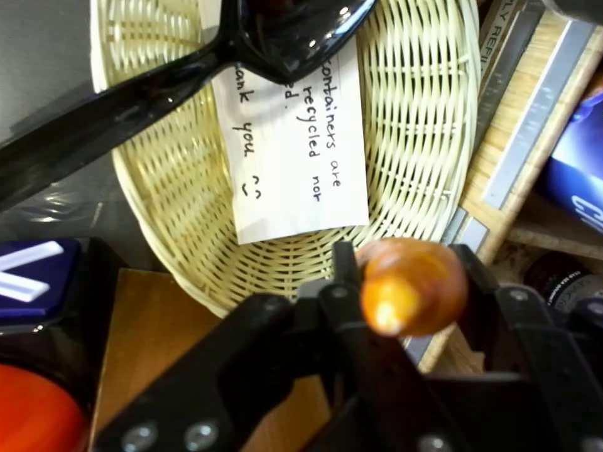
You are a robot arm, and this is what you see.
The black ladle at pixel 183,78 is how far from the paper note at pixel 301,157 (meters)?
0.077 m

Pixel 99,108 is how far from pixel 80,54 (meters)?
0.058 m

Pixel 187,314 is how far from pixel 333,218 (meters)?
0.096 m

Pixel 181,427 is how far from pixel 77,62 (meters)?
0.201 m

For this image, determine the depth of pixel 323,71. Answer in meters.
0.236 m

At what distance from the camera does the black ladle at pixel 183,78 appear (meters)?
0.198 m

Given pixel 181,427 and pixel 187,314, return the one farther from the camera.
Pixel 187,314

